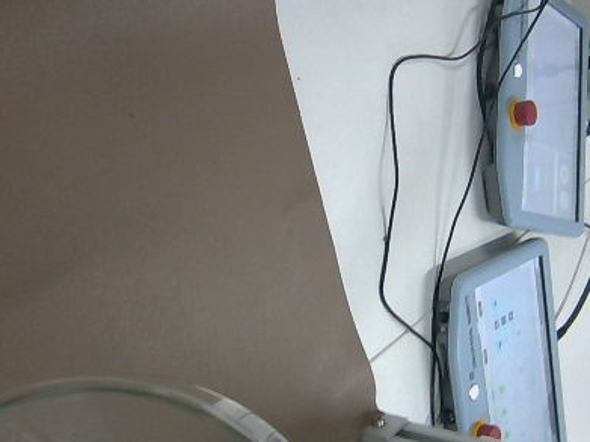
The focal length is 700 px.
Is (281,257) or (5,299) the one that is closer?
(5,299)

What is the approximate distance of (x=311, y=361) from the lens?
43.5cm

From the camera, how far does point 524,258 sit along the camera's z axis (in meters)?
0.805

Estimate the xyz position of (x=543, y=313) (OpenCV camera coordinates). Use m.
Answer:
(0.304, 0.112, 0.846)

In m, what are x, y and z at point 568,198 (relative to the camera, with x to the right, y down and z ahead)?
(0.351, -0.029, 0.899)

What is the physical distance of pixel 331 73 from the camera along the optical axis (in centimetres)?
61.6

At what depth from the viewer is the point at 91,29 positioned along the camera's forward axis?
330 millimetres

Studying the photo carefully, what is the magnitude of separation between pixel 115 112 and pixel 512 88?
0.559 m

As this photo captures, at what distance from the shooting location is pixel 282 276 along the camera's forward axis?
41.8 centimetres

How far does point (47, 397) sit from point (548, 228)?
73.3 centimetres

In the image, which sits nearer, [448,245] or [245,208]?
[245,208]

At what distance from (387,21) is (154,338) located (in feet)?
1.430

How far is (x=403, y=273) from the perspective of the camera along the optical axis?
688mm

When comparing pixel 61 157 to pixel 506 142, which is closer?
pixel 61 157

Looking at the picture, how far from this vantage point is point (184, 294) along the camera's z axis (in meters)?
0.368

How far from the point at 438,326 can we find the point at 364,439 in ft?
0.899

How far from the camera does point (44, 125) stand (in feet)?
1.029

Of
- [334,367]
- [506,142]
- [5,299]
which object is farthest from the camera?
[506,142]

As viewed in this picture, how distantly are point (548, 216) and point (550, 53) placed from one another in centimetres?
19.9

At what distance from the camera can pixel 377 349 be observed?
659mm

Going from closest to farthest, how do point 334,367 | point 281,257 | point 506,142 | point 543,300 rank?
point 281,257 → point 334,367 → point 506,142 → point 543,300

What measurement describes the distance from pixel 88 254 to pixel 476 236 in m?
0.549

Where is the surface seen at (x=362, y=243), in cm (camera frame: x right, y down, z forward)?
(6.2, 2.1, 64.2)
